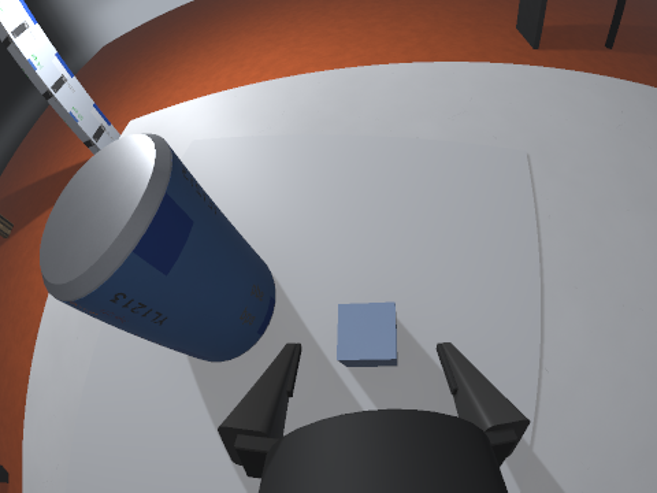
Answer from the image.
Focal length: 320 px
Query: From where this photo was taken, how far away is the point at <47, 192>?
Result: 162.4 centimeters
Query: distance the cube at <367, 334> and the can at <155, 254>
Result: 9.2 centimeters
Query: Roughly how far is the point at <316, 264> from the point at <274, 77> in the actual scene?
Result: 156.6 centimeters
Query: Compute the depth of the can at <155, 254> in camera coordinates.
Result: 9.1 centimeters
